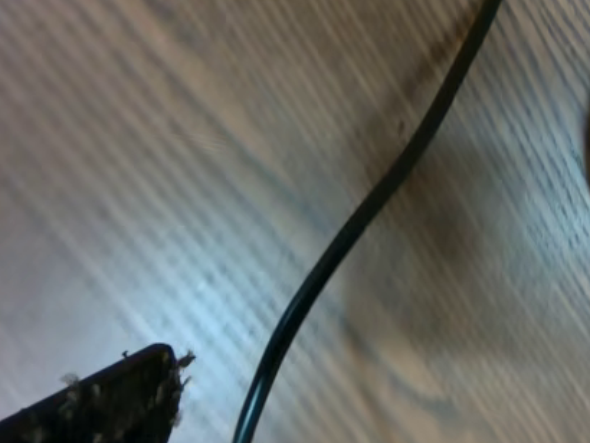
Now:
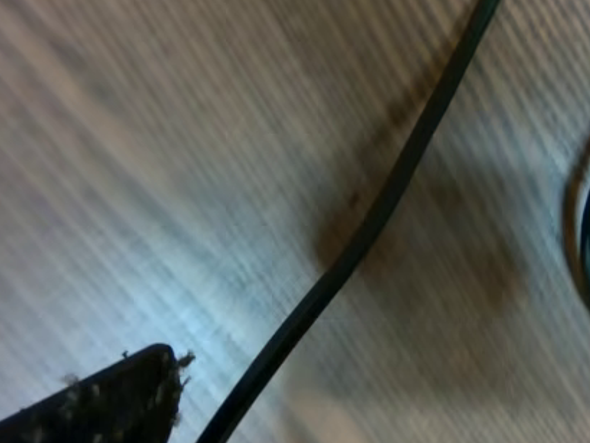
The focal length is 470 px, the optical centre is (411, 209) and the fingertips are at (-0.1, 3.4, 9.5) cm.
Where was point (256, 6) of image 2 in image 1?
out of view
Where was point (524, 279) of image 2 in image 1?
[548, 197]
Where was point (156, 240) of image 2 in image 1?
[230, 167]
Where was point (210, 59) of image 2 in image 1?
[277, 9]
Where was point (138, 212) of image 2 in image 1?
[215, 142]
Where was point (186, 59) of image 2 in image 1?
[257, 9]
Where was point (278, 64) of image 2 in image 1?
[335, 10]
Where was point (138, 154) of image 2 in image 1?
[216, 92]
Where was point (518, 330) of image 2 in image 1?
[544, 241]
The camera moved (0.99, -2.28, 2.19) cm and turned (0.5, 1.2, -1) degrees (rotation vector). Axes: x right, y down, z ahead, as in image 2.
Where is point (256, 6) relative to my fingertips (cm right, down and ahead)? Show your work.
Match in image 1: out of view, so can't triangulate
Estimated depth ≈ 12.3 cm
Right of the camera = (x - centre x) · depth / focal length = (256 - 411) · 12.3 / 470 = -4.1 cm
Down from the camera = (y - centre y) · depth / focal length = (6 - 209) · 12.3 / 470 = -5.3 cm
Offset = (right, down, depth) - fingertips = (-4.1, -5.3, 12.3) - (-0.1, 3.4, 9.5) = (-4.0, -8.7, 2.8) cm
Between the fingers? no
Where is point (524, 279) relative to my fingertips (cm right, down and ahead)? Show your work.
Match in image 1: (548, 197)
Lens distortion: small
Corrected for the turn = (548, 197) rotated by (-0.5, -1.2, 1) degrees = (538, 203)
Parallax in y = 203 - 279 = -76 px
Pixels from centre = 203 - 209 = -6 px
Depth = (focal length · move down - pixels from centre · move ahead) / parallax = (470 · (-2.28) - (-6) · 2.19) / (-76) = (-1071.6 - (-13.14)) / (-76) = -1058.46 / (-76) = 13.9 cm
Right of the camera = (x - centre x) · depth / focal length = (524 - 411) · 13.9 / 470 = 3.3 cm
Down from the camera = (y - centre y) · depth / focal length = (279 - 209) · 13.9 / 470 = 2.1 cm
Offset = (right, down, depth) - fingertips = (3.3, 2.1, 13.9) - (-0.1, 3.4, 9.5) = (3.4, -1.3, 4.4) cm
Between the fingers? no
